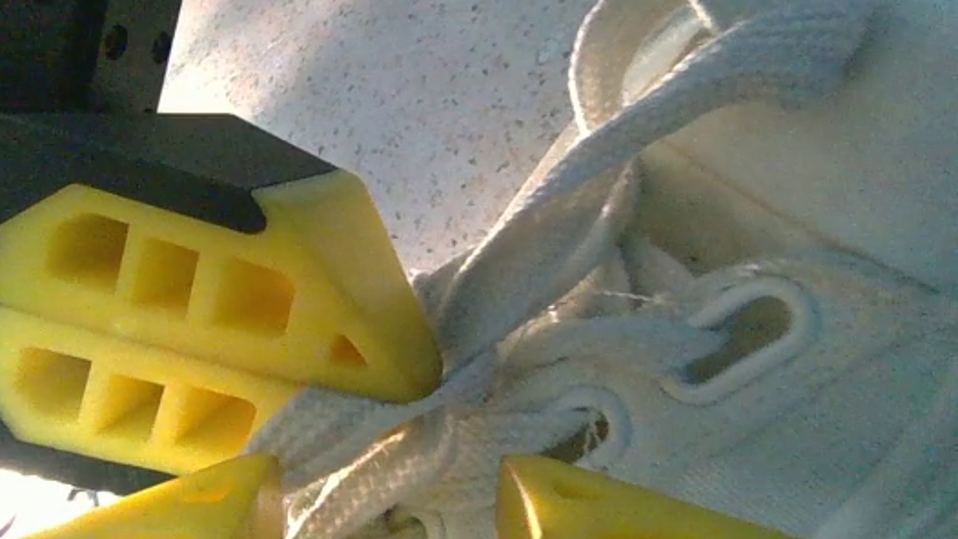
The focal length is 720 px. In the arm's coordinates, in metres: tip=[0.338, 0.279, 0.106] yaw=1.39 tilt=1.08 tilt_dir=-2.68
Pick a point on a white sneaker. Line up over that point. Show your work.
White sneaker: pixel (705, 310)
Spot straight below the gripper: (722, 478)
Offset right in the image ~ 0.028 m, ignoring height (the point only appears left of the landing spot because of the viewpoint)
Offset up in the image ~ 0.024 m
Image right, in the arm's axes = (cos(yaw), sin(yaw)) = (cos(1.39), sin(1.39)) = (0.180, 0.984)
Image up, in the arm's axes = (-sin(yaw), cos(yaw)) = (-0.984, 0.180)
Move = offset right * image right + offset up * image up = 0.028 * (0.180, 0.984) + 0.024 * (-0.984, 0.180) = (-0.019, 0.032) m
Target = tip + move = (0.338, 0.279) + (-0.019, 0.032) = (0.319, 0.311) m
Length of the move = sqrt((-0.019)**2 + 0.032**2) = 0.037 m
Lined up before the move (within 0.02 m)? 0.037 >= 0.02, so no
